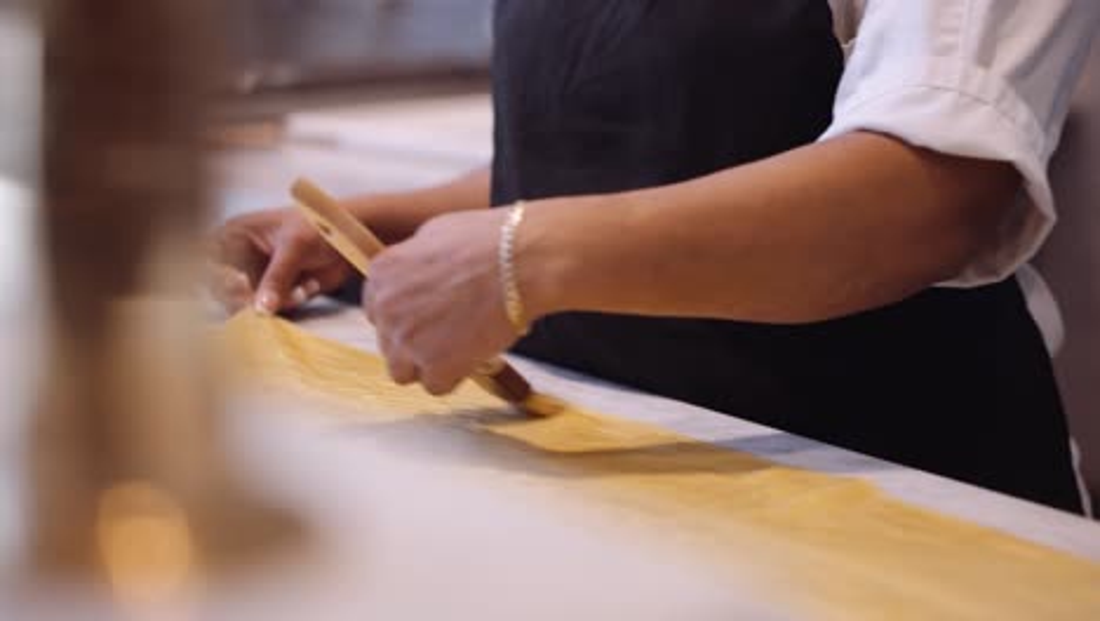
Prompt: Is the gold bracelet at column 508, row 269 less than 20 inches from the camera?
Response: nope

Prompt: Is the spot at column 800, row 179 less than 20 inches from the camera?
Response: nope

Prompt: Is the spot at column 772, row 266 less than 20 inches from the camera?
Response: nope

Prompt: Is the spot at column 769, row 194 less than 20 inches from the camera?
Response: nope

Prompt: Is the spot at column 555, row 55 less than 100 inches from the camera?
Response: yep

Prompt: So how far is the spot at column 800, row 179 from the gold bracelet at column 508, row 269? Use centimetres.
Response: 15.0

